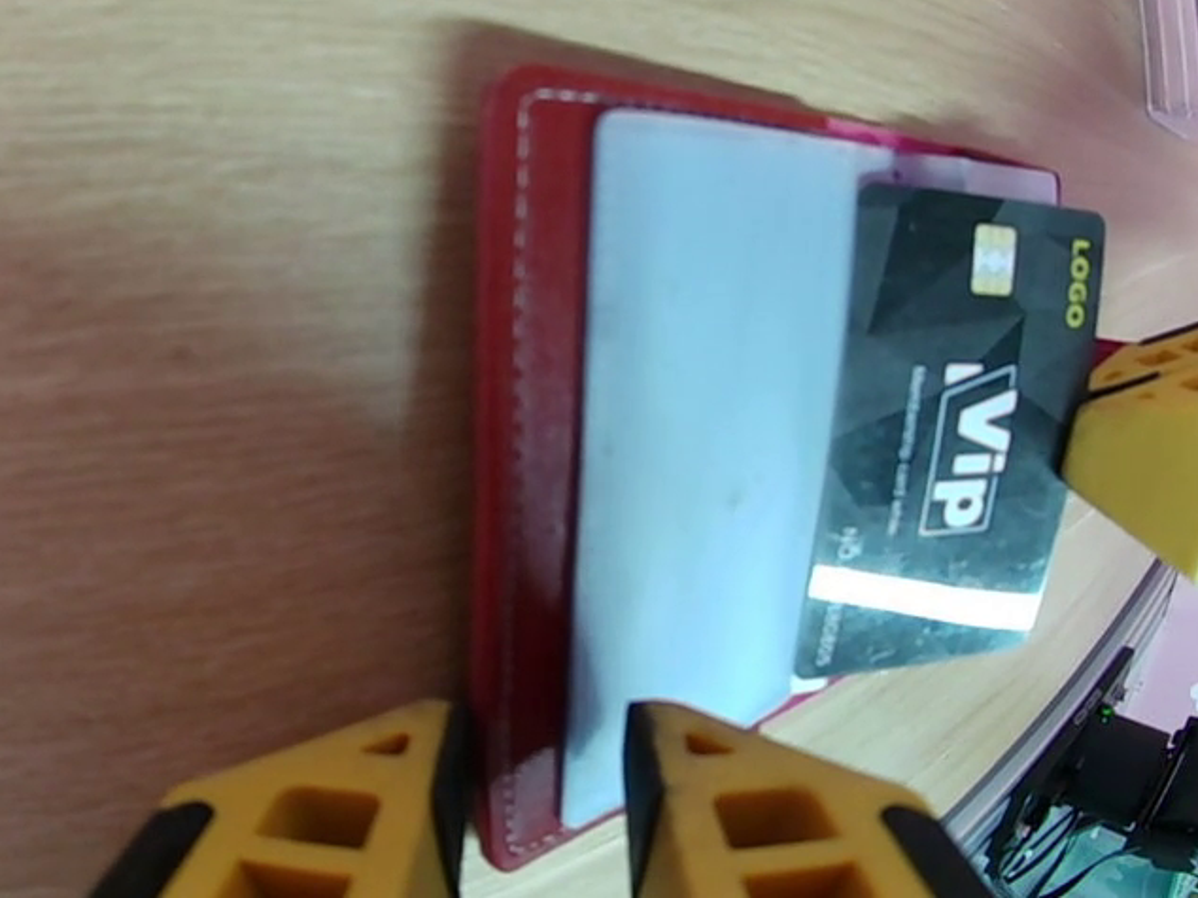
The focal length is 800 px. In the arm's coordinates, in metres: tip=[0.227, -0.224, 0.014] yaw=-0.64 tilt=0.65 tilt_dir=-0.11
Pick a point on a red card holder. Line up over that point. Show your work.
Red card holder: at (543, 114)
Spot straight below the gripper: (550, 727)
Offset right in the image ≈ -0.003 m
Offset up in the image ≈ 0.071 m
Image right, in the arm's axes = (cos(yaw), sin(yaw)) = (cos(-0.64), sin(-0.64)) = (0.802, -0.597)
Image up, in the arm's axes = (-sin(yaw), cos(yaw)) = (0.597, 0.802)
Move = offset right × image right + offset up × image up = -0.003 × (0.802, -0.597) + 0.071 × (0.597, 0.802) = (0.040, 0.059) m
Target = tip + move = (0.227, -0.224) + (0.040, 0.059) = (0.267, -0.165) m
Distance to move = √(0.040² + 0.059²) = 0.071 m
Lined up before moving (within 0.02 m)? 0.071 ≥ 0.02, so no
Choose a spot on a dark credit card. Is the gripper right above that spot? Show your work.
Dark credit card: at (974, 290)
Spot straight below the gripper: (550, 727)
Offset right in the image ≈ 0.073 m
Offset up in the image ≈ 0.052 m
Image right, in the arm's axes = (cos(yaw), sin(yaw)) = (cos(-0.64), sin(-0.64)) = (0.802, -0.597)
Image up, in the arm's axes = (-sin(yaw), cos(yaw)) = (0.597, 0.802)
Move = offset right × image right + offset up × image up = 0.073 × (0.802, -0.597) + 0.052 × (0.597, 0.802) = (0.090, -0.002) m
Target = tip + move = (0.227, -0.224) + (0.090, -0.002) = (0.317, -0.226) m
Distance to move = √(0.090² + (-0.002)²) = 0.090 m
Lined up (within 0.02 m)? 0.090 ≥ 0.02, so no
